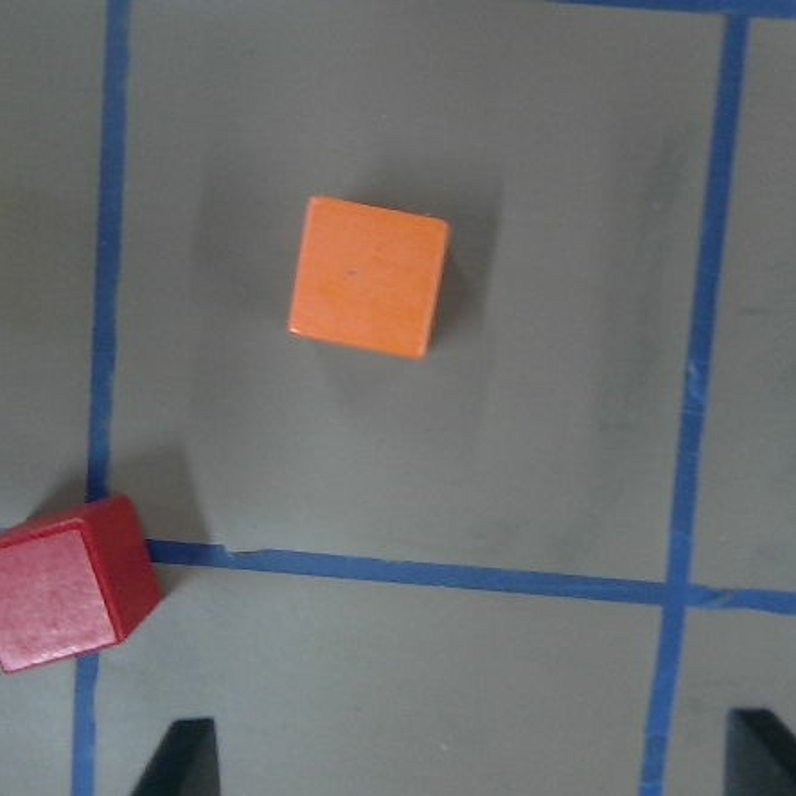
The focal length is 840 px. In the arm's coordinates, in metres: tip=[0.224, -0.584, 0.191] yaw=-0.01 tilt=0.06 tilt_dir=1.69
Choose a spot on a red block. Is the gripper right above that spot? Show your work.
Red block: at (63, 584)
Spot straight below the gripper: (438, 547)
Offset right in the image ~ -0.138 m
Offset up in the image ~ -0.001 m
Image right, in the arm's axes = (cos(yaw), sin(yaw)) = (cos(-0.01), sin(-0.01)) = (1.000, -0.010)
Image up, in the arm's axes = (-sin(yaw), cos(yaw)) = (0.010, 1.000)
Move = offset right * image right + offset up * image up = -0.138 * (1.000, -0.010) + (-0.001) * (0.010, 1.000) = (-0.138, 0.000) m
Target = tip + move = (0.224, -0.584) + (-0.138, 0.000) = (0.086, -0.584) m
Length of the move = sqrt((-0.138)**2 + 0.000**2) = 0.138 m
Lined up (within 0.02 m)? 0.138 >= 0.02, so no
